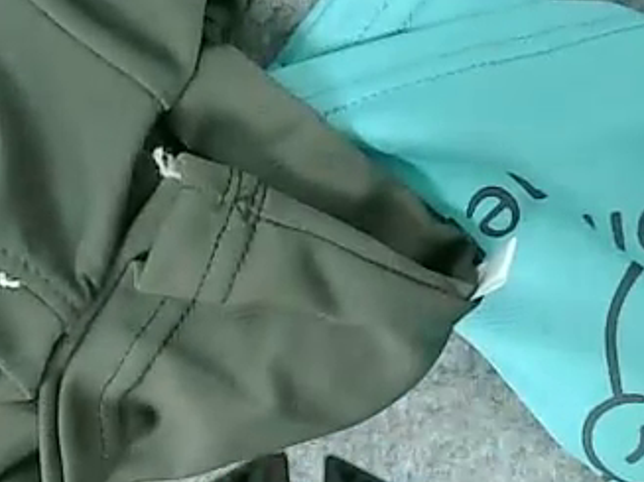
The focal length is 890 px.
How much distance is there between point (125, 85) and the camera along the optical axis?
0.208 metres

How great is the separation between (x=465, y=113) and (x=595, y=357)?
0.069 m

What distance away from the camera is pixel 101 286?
0.211 meters

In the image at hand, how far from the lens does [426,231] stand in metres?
0.223

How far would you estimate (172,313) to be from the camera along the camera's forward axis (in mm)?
215

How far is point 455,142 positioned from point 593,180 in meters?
0.035

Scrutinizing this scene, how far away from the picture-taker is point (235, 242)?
203mm

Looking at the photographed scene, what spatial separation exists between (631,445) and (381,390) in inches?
2.56

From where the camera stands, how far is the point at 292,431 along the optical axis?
0.754 feet

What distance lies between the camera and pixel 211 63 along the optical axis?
213 millimetres

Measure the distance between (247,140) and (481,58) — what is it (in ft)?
0.200

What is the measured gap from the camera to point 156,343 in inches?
8.55

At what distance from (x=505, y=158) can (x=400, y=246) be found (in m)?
0.033

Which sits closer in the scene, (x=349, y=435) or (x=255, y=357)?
(x=255, y=357)

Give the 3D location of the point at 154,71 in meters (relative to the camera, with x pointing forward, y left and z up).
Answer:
(0.209, 0.038, 0.038)

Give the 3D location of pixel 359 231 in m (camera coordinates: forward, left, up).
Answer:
(0.218, -0.009, 0.002)

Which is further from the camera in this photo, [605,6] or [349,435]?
[349,435]

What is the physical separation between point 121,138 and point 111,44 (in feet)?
0.069

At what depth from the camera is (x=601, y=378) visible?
22.0cm

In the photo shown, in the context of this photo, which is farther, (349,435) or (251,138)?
(349,435)

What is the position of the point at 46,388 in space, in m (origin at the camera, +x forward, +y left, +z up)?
(0.214, 0.067, -0.036)
